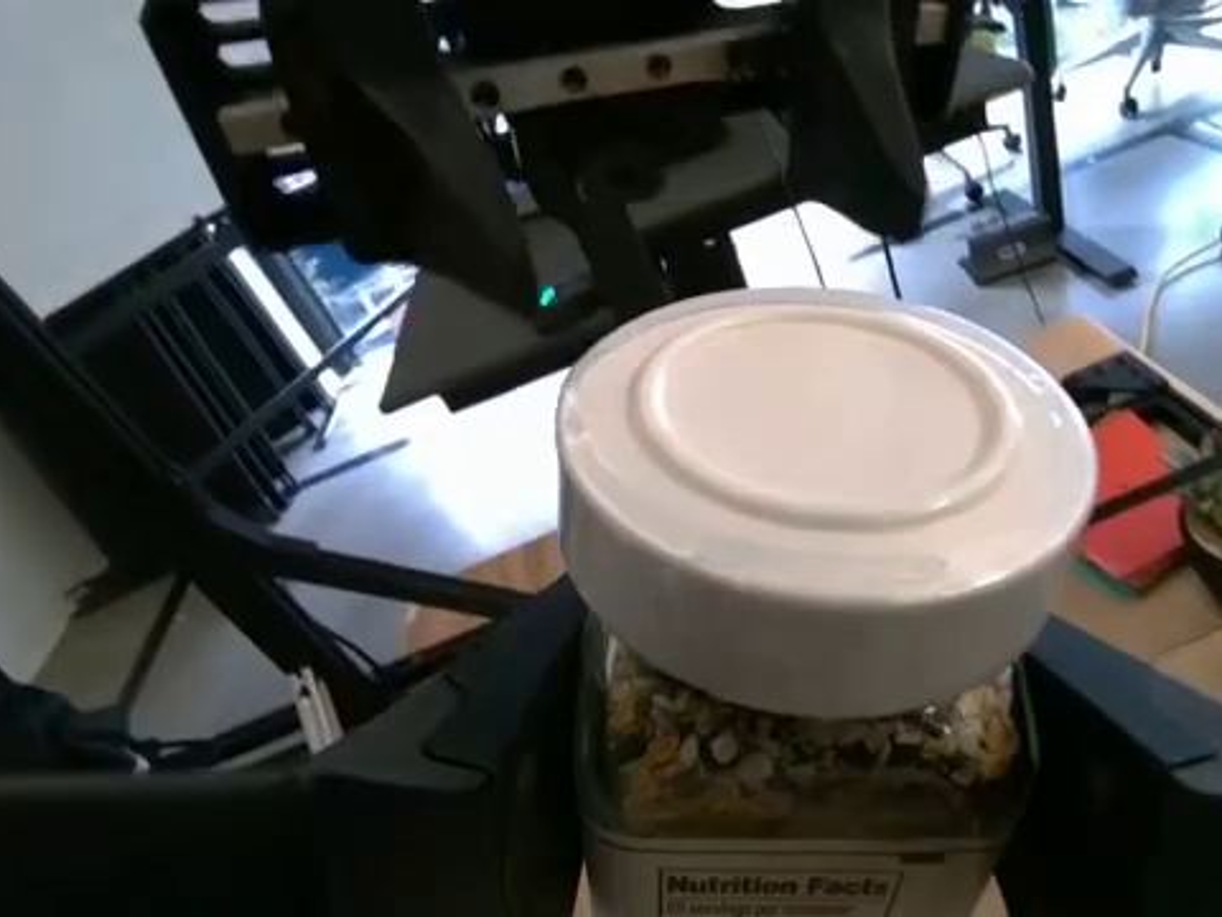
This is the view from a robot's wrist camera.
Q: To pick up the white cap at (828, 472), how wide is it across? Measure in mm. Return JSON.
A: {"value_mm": 41}
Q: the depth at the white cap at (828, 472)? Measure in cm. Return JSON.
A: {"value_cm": 6.4}
